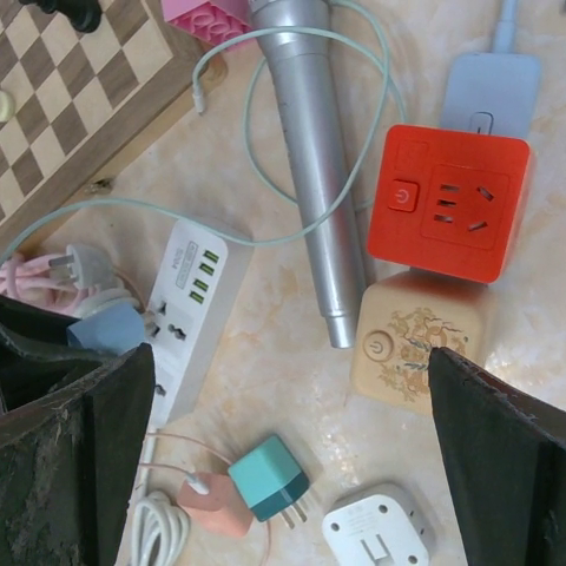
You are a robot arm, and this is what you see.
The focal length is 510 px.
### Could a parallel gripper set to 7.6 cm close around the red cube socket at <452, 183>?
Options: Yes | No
Yes

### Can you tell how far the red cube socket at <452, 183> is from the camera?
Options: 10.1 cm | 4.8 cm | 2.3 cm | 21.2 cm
21.2 cm

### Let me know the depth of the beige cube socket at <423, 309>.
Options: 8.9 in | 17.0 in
8.9 in

